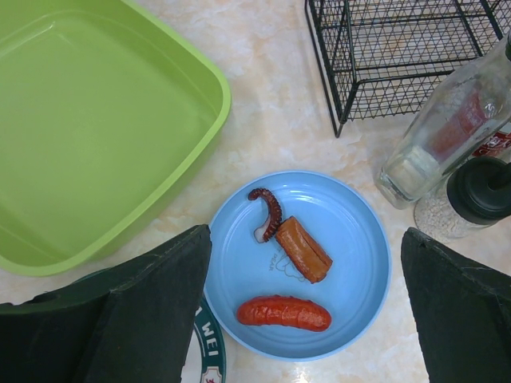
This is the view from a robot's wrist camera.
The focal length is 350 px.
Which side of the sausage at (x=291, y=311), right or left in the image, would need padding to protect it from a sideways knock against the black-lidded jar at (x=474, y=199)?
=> right
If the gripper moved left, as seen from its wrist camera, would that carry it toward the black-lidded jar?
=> no
